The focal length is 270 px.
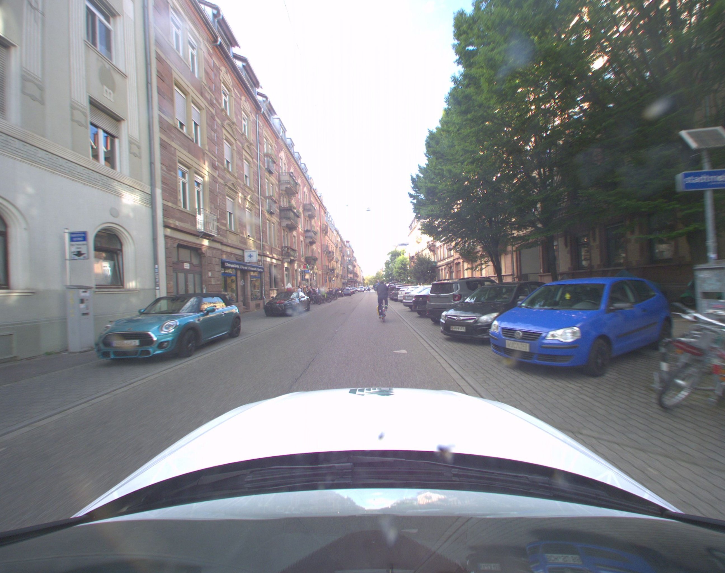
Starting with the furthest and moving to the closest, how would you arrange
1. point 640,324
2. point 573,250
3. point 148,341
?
point 573,250 > point 148,341 > point 640,324

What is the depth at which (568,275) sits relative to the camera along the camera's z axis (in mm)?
15936

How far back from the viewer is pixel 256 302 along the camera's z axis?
19203 millimetres

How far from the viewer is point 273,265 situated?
22.7 metres

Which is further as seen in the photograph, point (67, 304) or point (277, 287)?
point (277, 287)

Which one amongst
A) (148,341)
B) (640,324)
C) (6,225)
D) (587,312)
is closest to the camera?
(587,312)

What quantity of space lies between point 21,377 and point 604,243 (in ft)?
67.1

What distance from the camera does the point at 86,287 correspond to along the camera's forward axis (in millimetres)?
7523

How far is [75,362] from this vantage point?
6.05 m

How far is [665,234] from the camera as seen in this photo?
6433mm

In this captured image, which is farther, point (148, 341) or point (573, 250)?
point (573, 250)

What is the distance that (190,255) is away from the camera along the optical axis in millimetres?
12681

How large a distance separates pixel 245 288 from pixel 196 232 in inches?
244

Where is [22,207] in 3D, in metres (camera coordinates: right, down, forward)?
(-8.25, -1.83, 6.49)

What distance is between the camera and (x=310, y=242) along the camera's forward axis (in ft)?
122

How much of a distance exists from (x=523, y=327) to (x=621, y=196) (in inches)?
215

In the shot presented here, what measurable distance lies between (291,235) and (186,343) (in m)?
24.1

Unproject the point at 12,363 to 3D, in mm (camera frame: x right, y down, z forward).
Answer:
(-7918, 1727, 6046)

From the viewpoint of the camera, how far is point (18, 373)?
533 centimetres

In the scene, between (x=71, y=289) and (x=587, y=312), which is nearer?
(x=587, y=312)

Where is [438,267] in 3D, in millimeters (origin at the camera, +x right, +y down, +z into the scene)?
(12331, -2998, 46892)

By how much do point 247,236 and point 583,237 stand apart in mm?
20691

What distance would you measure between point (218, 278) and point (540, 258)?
20314 millimetres
